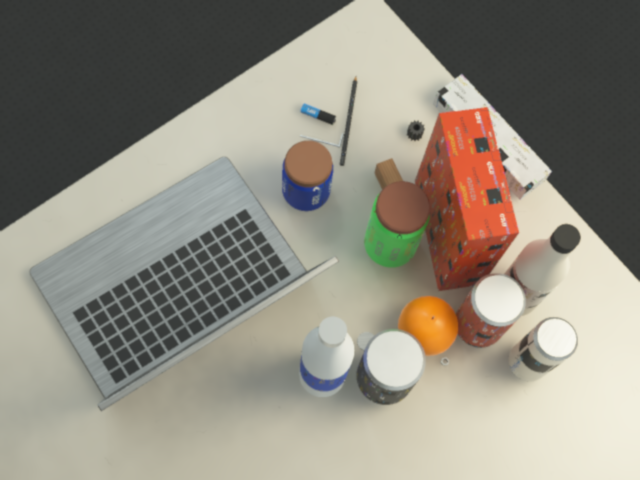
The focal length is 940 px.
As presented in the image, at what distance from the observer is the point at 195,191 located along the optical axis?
127.8 centimetres

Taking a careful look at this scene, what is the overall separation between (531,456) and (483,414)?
0.256 feet

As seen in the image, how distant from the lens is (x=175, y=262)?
1.242 m

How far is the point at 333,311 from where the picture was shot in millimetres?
1243

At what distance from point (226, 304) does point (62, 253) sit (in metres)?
0.227

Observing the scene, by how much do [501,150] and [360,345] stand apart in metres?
0.331

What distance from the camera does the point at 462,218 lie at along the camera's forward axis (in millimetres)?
1076

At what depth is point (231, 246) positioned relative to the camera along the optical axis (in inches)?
49.37

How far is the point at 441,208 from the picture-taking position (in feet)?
3.846

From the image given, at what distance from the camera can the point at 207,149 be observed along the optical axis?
51.66 inches

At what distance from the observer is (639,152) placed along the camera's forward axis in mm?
2380

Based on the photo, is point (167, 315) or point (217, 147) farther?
point (217, 147)

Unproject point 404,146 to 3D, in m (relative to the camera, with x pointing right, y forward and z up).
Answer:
(0.119, 1.328, 0.131)

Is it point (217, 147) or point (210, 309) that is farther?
point (217, 147)

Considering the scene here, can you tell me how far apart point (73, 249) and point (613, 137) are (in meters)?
1.591

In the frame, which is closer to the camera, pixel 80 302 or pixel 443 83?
pixel 80 302

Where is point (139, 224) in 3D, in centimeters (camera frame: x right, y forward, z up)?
(-24.0, 125.8, 2.1)
